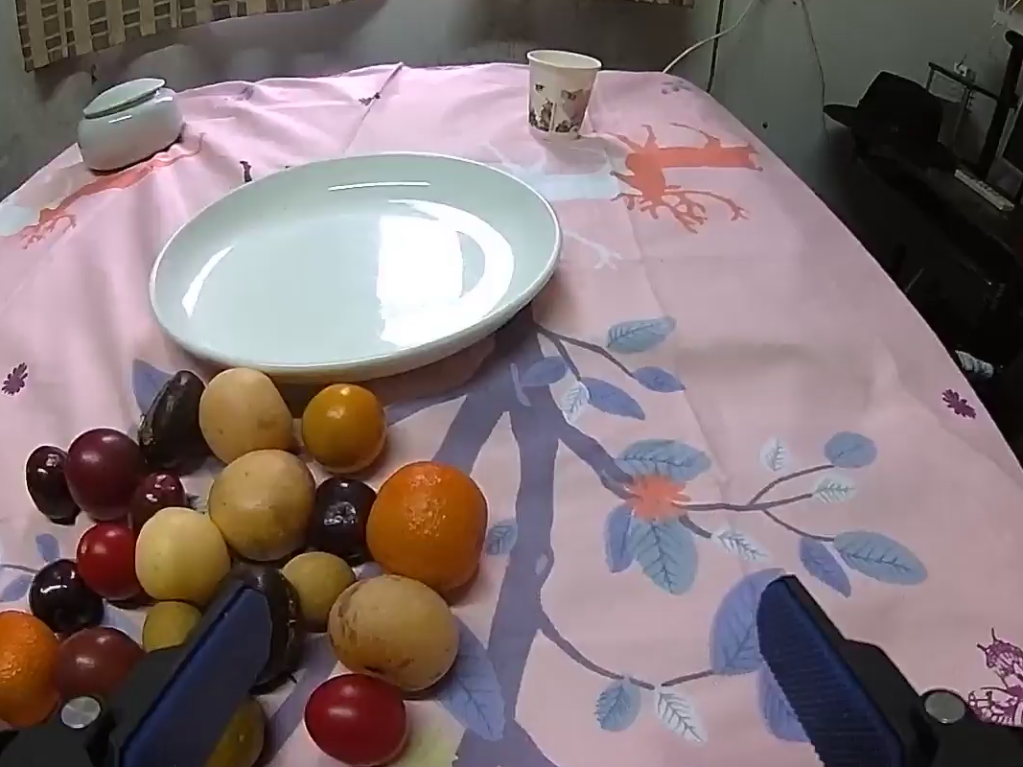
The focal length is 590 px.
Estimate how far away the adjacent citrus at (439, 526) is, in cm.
20.3
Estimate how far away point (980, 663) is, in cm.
17.3
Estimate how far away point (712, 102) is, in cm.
65.6
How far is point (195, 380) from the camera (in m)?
0.24
